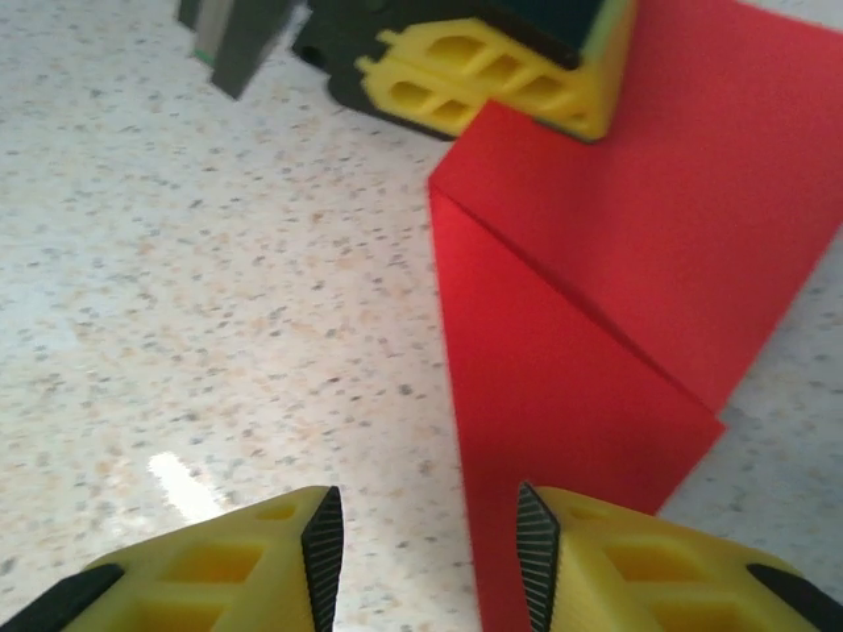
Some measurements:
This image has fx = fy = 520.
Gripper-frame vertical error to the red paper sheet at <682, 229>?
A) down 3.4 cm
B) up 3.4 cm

B)

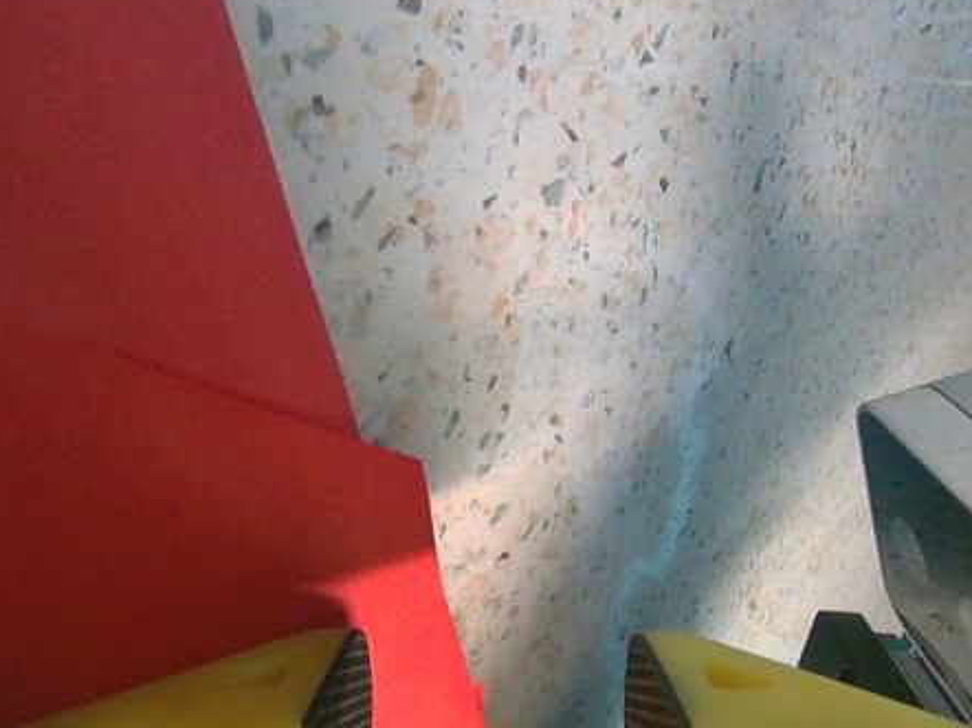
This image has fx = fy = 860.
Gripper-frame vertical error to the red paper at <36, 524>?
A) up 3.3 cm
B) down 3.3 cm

A)

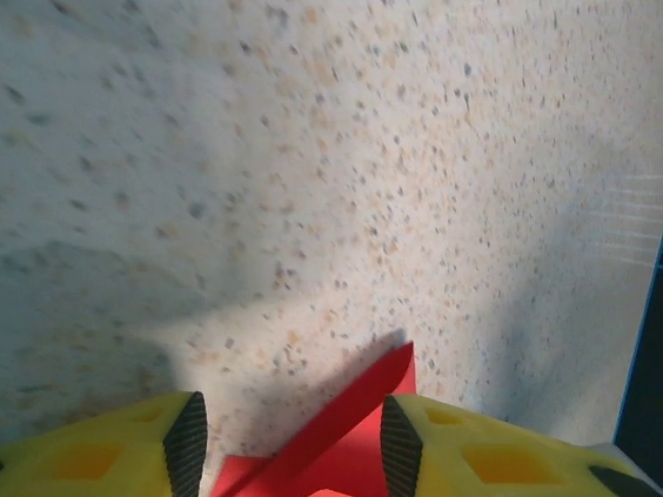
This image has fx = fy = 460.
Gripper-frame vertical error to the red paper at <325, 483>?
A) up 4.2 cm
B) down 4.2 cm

B)

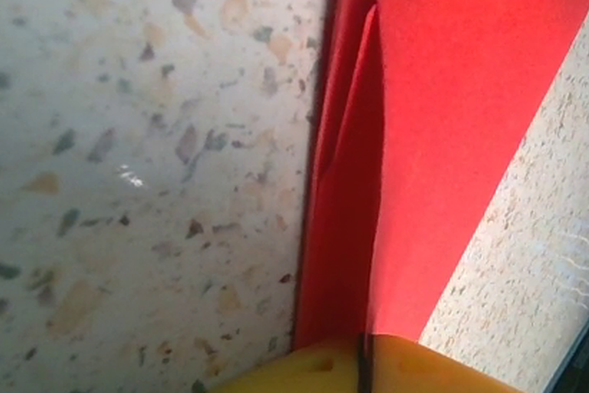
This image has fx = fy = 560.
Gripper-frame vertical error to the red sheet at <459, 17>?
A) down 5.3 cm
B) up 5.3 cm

B)

